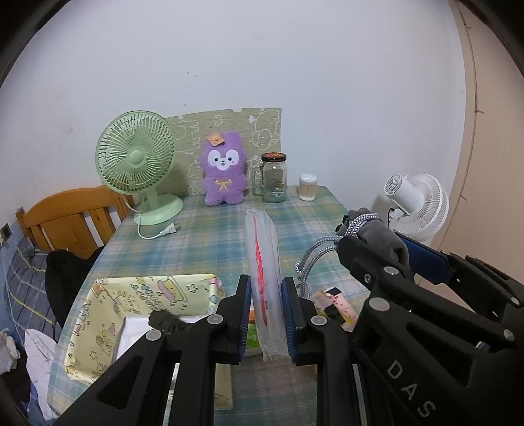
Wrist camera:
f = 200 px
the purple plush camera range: 0.545 m
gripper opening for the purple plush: 0.119 m
